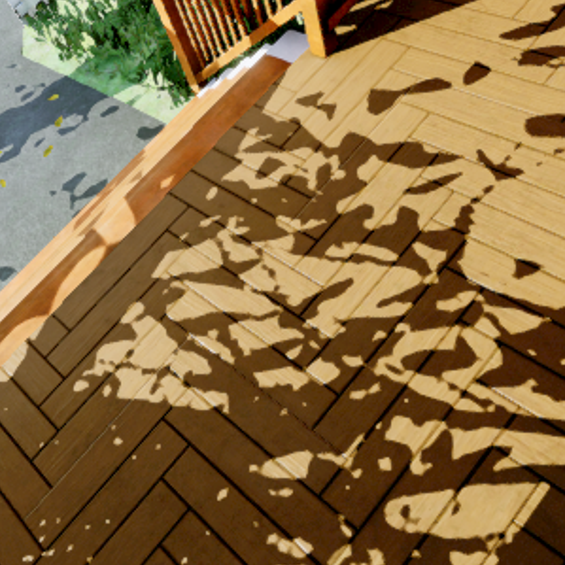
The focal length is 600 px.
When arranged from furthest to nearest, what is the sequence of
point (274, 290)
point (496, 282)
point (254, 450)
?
point (274, 290) > point (496, 282) > point (254, 450)

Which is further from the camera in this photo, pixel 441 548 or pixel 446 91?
pixel 446 91

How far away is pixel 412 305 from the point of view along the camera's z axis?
2086 mm

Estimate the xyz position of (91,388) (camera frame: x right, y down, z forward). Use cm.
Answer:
(-72, 39, 217)

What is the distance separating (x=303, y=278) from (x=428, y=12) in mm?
1424

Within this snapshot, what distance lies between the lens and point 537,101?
2.41 meters

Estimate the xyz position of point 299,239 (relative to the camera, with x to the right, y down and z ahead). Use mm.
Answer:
(48, -165, 2314)

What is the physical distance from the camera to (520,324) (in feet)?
6.51

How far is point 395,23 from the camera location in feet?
9.17

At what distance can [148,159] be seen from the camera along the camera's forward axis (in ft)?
10.5

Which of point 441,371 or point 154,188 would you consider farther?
point 154,188

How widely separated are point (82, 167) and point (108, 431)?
240cm

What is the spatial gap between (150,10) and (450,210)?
343 cm

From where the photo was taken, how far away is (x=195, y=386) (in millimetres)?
2093

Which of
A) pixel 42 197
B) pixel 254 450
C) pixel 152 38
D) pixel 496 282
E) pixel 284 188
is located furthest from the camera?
pixel 152 38

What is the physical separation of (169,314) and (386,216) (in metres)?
0.88

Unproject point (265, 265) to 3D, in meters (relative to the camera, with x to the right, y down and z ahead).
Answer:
(-0.08, -0.06, 2.29)

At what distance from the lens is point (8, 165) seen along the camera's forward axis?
13.7 ft

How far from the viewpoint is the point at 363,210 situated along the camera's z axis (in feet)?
7.61

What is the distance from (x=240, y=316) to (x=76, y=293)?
73 centimetres

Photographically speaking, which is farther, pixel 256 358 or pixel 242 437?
pixel 256 358

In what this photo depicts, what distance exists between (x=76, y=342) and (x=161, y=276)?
1.39 ft

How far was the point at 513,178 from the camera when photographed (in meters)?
2.26
